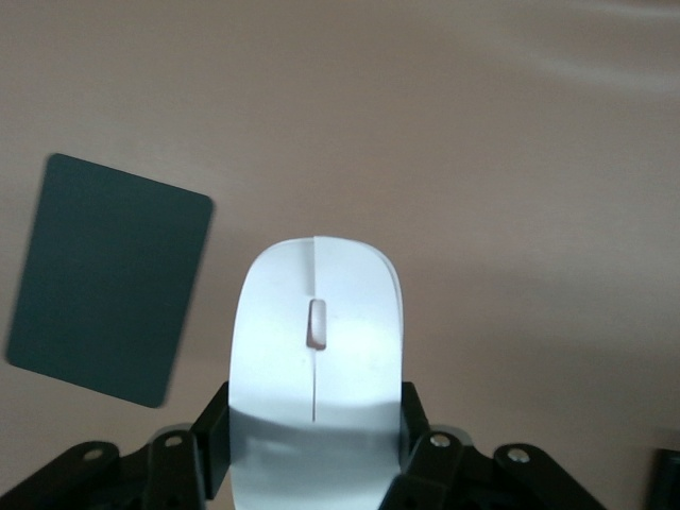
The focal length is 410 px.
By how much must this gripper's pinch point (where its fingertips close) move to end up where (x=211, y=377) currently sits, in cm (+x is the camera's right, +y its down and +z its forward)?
(-11.3, 4.9, 22.2)

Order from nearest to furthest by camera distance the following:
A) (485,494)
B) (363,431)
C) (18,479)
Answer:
(485,494)
(363,431)
(18,479)

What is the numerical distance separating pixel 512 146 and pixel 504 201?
48mm

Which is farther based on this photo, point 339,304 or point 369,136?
point 369,136

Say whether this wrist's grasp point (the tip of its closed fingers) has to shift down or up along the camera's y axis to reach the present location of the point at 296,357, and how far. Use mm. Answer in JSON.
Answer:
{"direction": "up", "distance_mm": 32}

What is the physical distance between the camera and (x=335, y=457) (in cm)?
12.8

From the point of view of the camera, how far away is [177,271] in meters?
0.378

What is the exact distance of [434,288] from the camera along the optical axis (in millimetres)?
371

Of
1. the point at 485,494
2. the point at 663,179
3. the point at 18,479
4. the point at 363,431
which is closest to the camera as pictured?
the point at 485,494

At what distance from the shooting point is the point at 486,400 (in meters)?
0.377

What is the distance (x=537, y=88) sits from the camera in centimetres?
35.4

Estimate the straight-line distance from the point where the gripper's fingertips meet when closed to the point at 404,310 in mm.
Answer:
220

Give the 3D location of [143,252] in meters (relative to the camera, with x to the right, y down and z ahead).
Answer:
(-0.183, -0.007, 0.377)

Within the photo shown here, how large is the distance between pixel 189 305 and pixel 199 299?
0.036ft

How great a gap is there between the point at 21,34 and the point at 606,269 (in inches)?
22.18

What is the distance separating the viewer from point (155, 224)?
37.5 centimetres

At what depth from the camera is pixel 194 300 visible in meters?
0.380

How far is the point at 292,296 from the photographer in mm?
131

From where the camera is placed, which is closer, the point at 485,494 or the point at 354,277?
the point at 485,494

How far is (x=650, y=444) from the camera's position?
1.228ft

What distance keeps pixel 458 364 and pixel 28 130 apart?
0.449 m

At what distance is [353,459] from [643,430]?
1.239 feet

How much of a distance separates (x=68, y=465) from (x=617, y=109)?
0.435 m

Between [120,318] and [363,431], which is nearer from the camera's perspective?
[363,431]

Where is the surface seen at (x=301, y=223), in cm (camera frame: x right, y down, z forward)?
(-3.8, -3.2, 37.1)

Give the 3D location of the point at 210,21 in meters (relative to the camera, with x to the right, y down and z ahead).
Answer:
(-0.117, -0.210, 0.361)

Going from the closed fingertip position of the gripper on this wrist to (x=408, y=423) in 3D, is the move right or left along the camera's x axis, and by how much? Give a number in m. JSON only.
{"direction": "right", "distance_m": 0.031}
